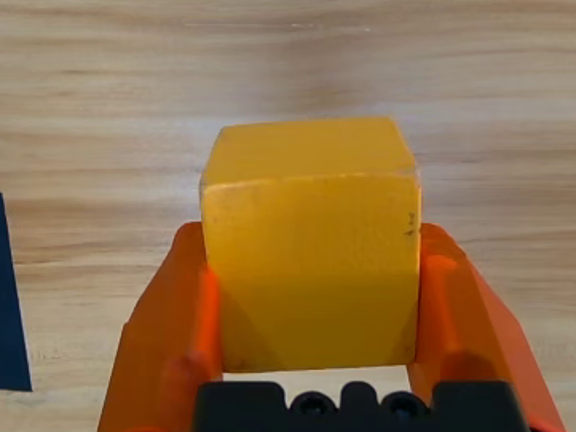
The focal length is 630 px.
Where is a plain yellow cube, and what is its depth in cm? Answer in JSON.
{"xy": [310, 201], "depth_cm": 11.6}
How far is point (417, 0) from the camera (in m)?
0.26
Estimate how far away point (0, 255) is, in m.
0.29
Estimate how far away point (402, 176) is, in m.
0.11
